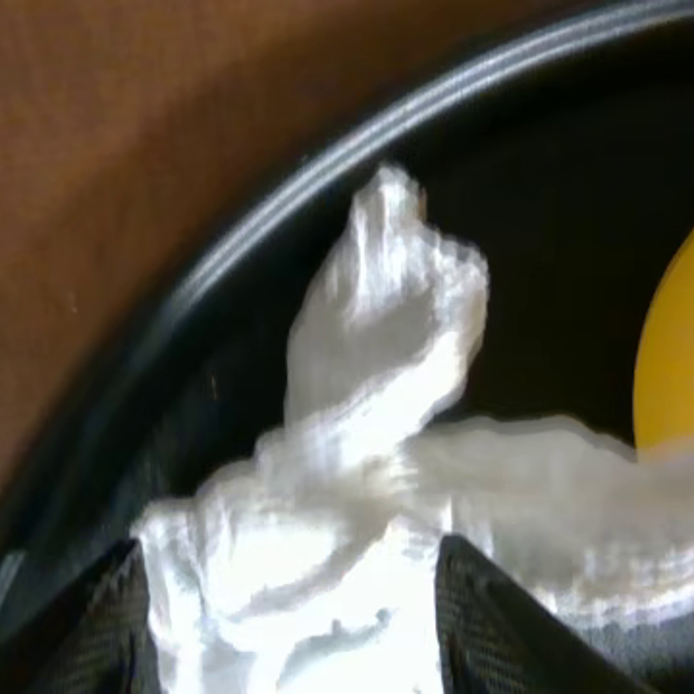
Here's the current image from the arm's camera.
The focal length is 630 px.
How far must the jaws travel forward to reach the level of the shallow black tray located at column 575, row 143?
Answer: around 63 mm
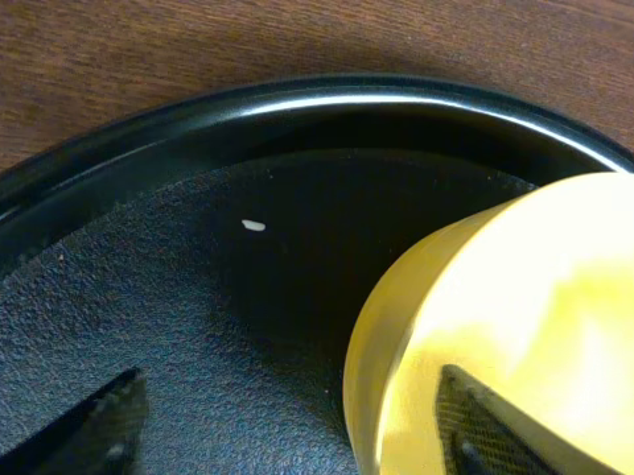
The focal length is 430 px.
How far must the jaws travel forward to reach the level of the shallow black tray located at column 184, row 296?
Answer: around 31 mm
